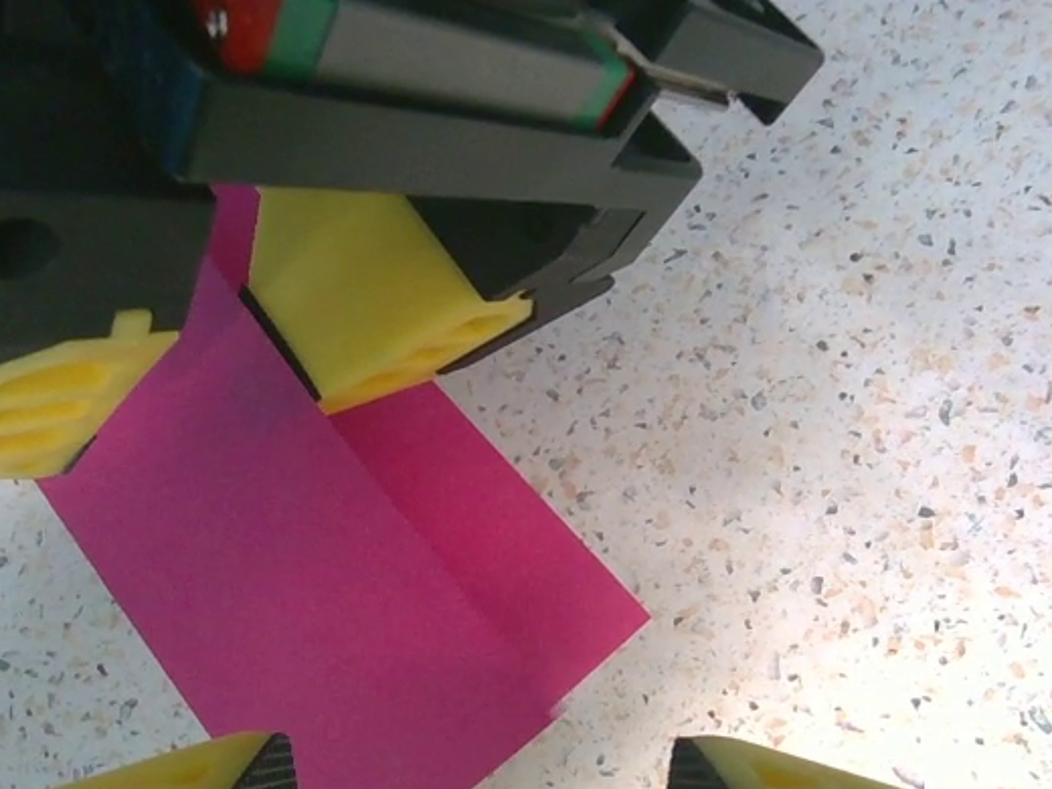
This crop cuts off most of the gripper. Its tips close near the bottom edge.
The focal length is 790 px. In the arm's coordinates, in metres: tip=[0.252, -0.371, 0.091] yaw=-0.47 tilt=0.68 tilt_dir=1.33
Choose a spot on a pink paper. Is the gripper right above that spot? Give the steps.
Pink paper: at (296, 607)
Where the gripper would land: (548, 710)
Offset right in the image: about -0.059 m
Offset up in the image: about 0.023 m
Image right, in the arm's axes = (cos(yaw), sin(yaw)) = (cos(-0.47), sin(-0.47)) = (0.892, -0.453)
Image up, in the arm's axes = (-sin(yaw), cos(yaw)) = (0.453, 0.892)
Move = offset right * image right + offset up * image up = -0.059 * (0.892, -0.453) + 0.023 * (0.453, 0.892) = (-0.042, 0.047) m
Target = tip + move = (0.252, -0.371) + (-0.042, 0.047) = (0.210, -0.324) m
Distance to move = sqrt((-0.042)^2 + 0.047^2) = 0.063 m
Lined up (within 0.02 m)? 0.063 >= 0.02, so no
